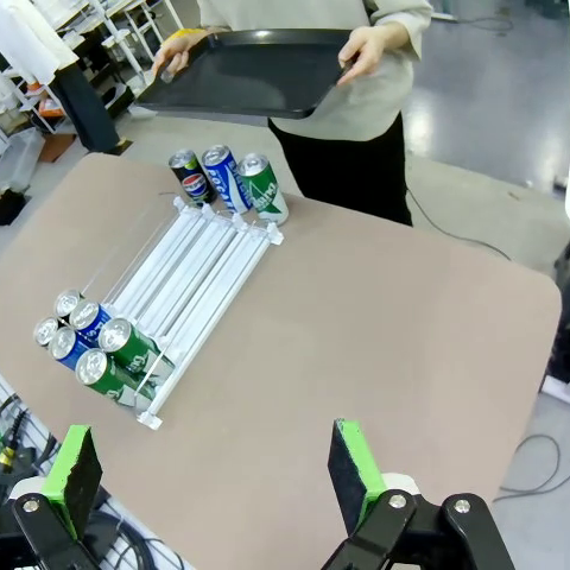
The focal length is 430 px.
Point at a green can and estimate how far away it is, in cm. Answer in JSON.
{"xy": [254, 169], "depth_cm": 65.2}
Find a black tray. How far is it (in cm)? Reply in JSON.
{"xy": [254, 71], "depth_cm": 74.8}
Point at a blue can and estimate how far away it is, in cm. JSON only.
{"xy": [217, 159], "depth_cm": 69.5}
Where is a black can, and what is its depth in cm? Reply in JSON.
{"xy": [183, 163], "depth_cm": 75.5}
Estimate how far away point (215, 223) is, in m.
0.798
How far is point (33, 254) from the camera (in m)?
1.001
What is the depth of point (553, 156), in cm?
154.1
